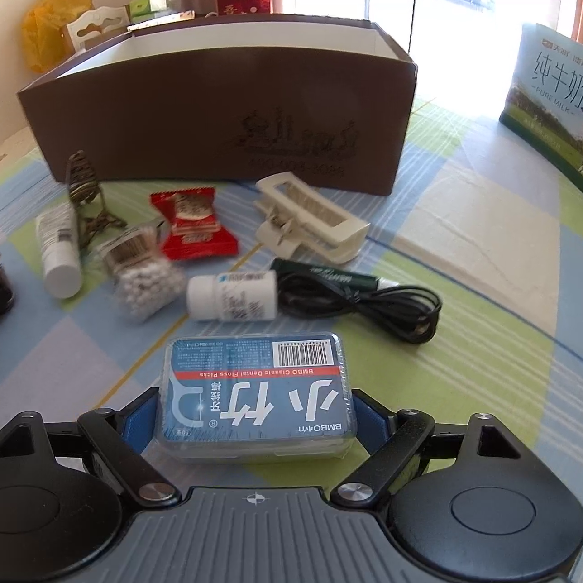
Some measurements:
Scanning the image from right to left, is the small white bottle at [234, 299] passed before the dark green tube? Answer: no
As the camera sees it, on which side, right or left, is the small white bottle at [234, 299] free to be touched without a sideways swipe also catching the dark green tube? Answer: left
